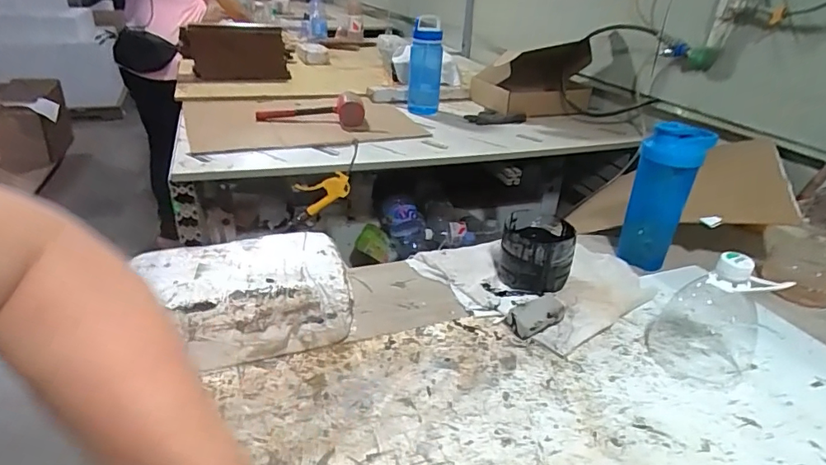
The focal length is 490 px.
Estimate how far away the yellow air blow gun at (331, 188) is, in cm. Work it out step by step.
Edge pixels: (305, 210), (350, 186)
Actual span ~ 13.0 cm
Span in pixels = sqrt((350 - 305)**2 + (210 - 186)**2) = 51 px
Distance = focal length * actual span / span in pixels = 490 * 13.0 / 51 = 124.9 cm
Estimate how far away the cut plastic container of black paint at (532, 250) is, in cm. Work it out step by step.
Edge pixels: (499, 253), (574, 253)
Actual span ~ 11.1 cm
Span in pixels = 574 - 499 = 75 px
Distance = focal length * actual span / span in pixels = 490 * 11.1 / 75 = 72.5 cm
